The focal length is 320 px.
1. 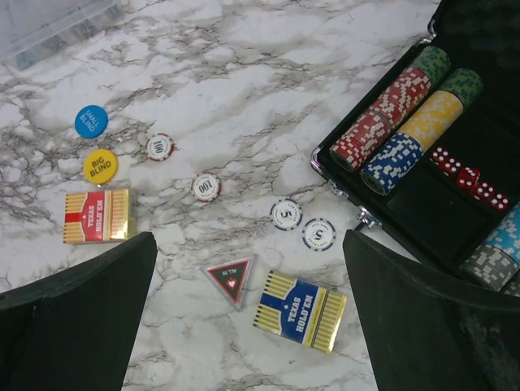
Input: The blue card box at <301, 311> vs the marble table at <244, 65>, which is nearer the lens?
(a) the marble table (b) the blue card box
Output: (b)
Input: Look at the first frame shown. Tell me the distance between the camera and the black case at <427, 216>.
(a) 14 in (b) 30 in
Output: (a)
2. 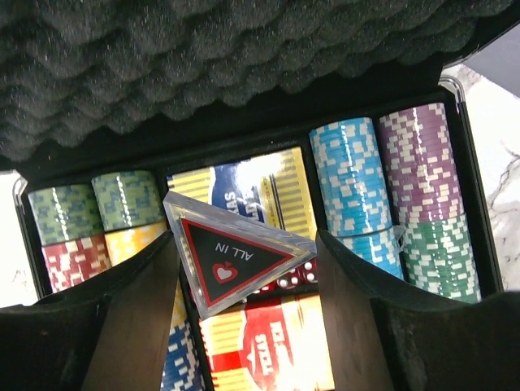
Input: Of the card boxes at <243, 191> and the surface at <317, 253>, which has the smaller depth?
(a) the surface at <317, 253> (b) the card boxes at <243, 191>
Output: (a)
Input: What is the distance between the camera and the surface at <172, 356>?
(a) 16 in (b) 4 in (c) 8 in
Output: (c)
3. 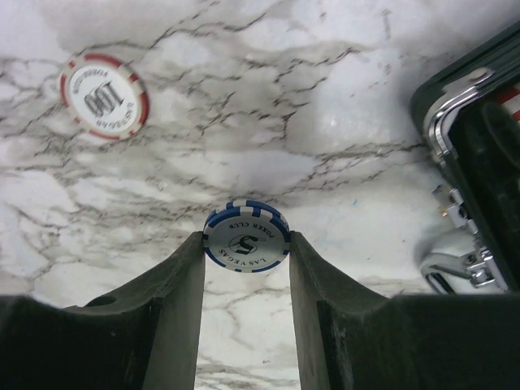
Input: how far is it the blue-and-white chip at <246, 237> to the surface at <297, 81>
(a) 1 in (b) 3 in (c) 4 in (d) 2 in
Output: (b)
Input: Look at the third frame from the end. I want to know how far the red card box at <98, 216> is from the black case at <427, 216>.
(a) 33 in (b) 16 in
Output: (b)
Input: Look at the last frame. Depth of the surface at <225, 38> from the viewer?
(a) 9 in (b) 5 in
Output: (b)
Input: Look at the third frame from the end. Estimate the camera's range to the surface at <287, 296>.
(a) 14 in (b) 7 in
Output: (a)
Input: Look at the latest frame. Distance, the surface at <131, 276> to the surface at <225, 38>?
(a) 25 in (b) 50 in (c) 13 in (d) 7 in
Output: (d)
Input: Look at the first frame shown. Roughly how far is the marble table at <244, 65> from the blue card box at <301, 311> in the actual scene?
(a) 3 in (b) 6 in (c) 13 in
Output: (c)
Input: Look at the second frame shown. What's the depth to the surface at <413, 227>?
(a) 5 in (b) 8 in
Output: (b)
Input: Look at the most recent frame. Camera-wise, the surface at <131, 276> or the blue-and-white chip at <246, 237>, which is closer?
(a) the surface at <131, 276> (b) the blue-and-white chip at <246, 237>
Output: (b)
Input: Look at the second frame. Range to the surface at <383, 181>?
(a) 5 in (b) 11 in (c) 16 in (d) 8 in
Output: (d)
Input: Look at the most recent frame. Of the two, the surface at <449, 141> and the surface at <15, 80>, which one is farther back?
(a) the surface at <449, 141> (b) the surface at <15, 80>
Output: (b)
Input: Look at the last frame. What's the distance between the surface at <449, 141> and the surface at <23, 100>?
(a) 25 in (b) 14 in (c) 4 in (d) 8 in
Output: (d)
